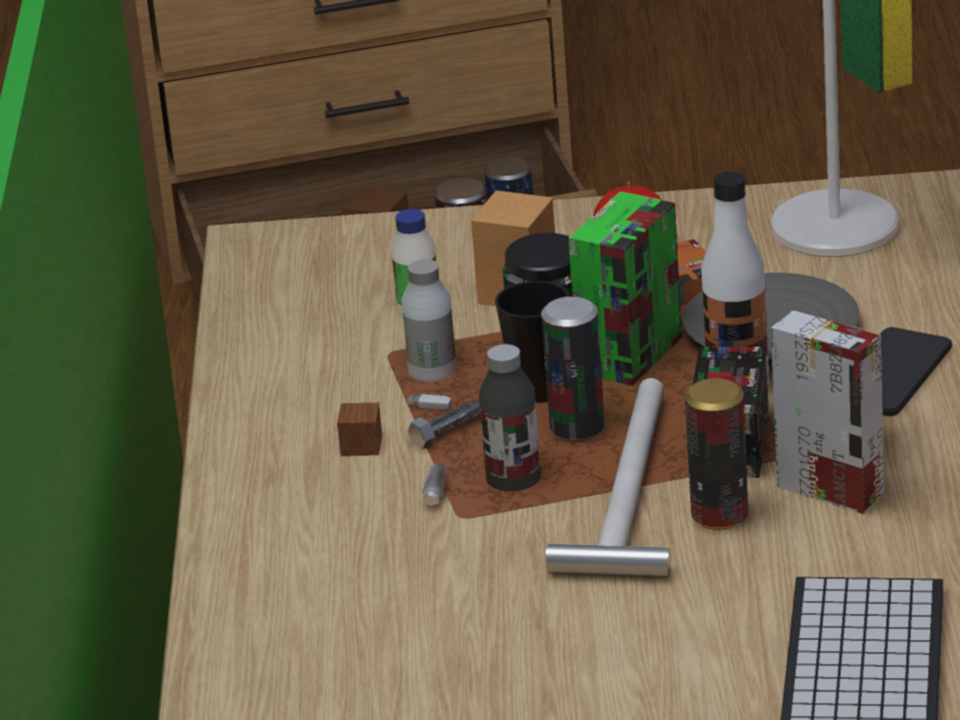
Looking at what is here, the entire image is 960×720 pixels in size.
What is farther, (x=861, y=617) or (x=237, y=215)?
(x=237, y=215)

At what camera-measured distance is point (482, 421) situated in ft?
10.807

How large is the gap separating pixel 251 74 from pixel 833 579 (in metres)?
1.982

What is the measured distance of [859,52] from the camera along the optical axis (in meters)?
3.484

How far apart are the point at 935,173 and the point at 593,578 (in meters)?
0.844

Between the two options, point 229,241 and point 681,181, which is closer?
point 229,241

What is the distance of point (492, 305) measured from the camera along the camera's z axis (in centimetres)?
362.7

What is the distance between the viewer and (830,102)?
364.0 centimetres

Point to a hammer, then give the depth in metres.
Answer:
(621,508), 3.226 metres

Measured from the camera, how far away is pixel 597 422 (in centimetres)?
337.6

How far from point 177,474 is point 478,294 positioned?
483 mm

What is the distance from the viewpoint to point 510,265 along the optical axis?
3.506m

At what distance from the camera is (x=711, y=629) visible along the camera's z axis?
10.147 feet

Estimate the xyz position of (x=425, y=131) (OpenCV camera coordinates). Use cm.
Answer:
(-7.7, -32.4, 500.5)

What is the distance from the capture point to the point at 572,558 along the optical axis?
316.8 cm

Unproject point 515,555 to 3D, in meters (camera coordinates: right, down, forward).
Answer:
(0.032, 0.178, 3.219)

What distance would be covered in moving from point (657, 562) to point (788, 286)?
529 millimetres

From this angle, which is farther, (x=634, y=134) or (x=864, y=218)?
(x=634, y=134)

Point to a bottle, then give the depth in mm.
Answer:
(733, 273), 3349 mm
